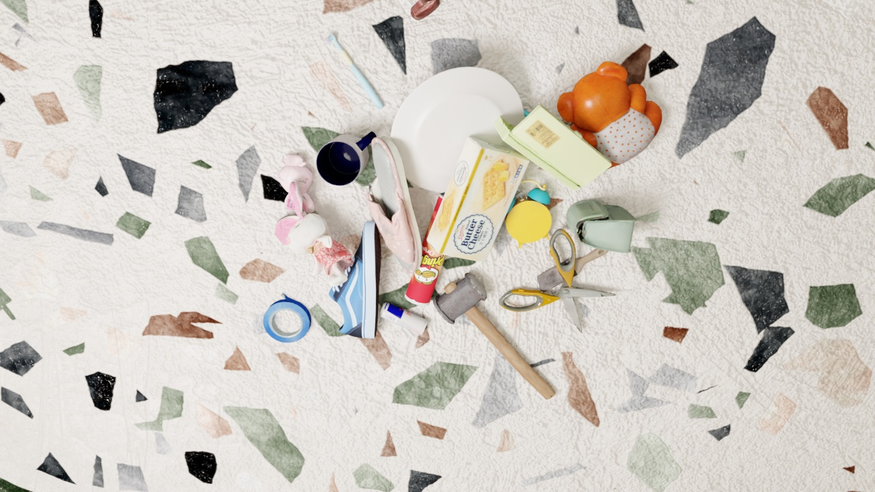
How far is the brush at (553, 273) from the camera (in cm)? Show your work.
Opposite edges: (539, 286), (607, 250)
Actual size parallel to the image plane ≈ 14.8 cm
Size in pixels = √((607 − 539)² + (286 − 250)²) = 77 px
Focal length ≈ 630 px
Depth = focal length × actual size ÷ size in pixels = 630 × 14.8 ÷ 77 = 121.1 cm
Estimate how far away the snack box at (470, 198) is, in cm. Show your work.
Opposite edges: (499, 145), (451, 257)
Actual size parallel to the image plane ≈ 21.5 cm
Size in pixels = √((499 − 451)² + (257 − 145)²) = 122 px
Depth = focal length × actual size ÷ size in pixels = 630 × 21.5 ÷ 122 = 111.0 cm
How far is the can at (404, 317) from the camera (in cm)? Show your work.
Opposite edges: (381, 308), (425, 328)
Actual size parallel to the image plane ≈ 9.7 cm
Size in pixels = √((425 − 381)² + (328 − 308)²) = 48 px
Depth = focal length × actual size ÷ size in pixels = 630 × 9.7 ÷ 48 = 127.3 cm
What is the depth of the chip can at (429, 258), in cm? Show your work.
Opposite edges: (443, 195), (408, 300)
Actual size parallel to the image plane ≈ 21.0 cm
Size in pixels = √((443 − 408)² + (300 − 195)²) = 111 px
Depth = focal length × actual size ÷ size in pixels = 630 × 21.0 ÷ 111 = 119.2 cm
